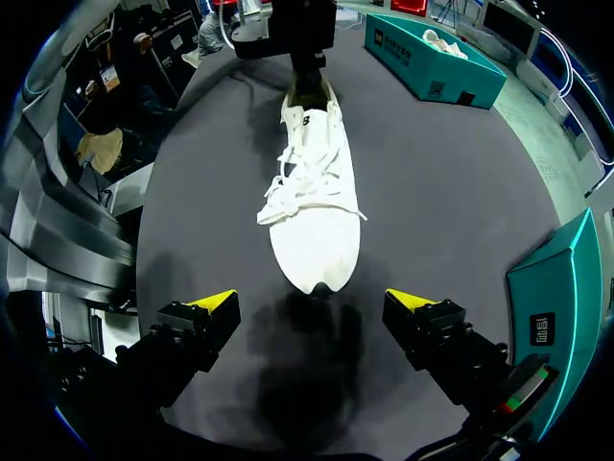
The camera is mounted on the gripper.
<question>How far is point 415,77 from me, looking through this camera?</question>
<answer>Roughly 33.3cm from the viewpoint.</answer>
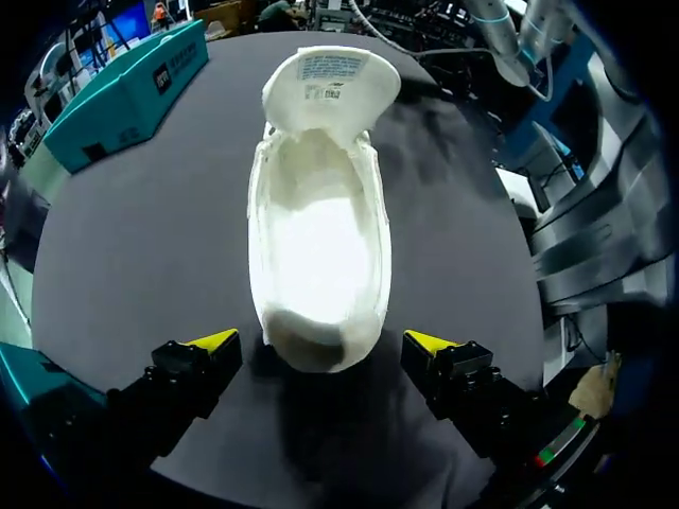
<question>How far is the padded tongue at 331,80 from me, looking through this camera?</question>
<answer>Roughly 10.1cm from the viewpoint.</answer>
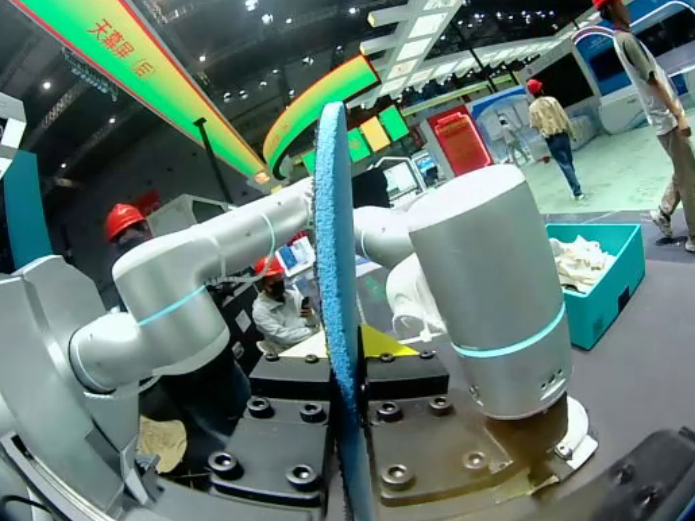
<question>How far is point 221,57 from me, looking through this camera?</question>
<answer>Roughly 481.2cm from the viewpoint.</answer>
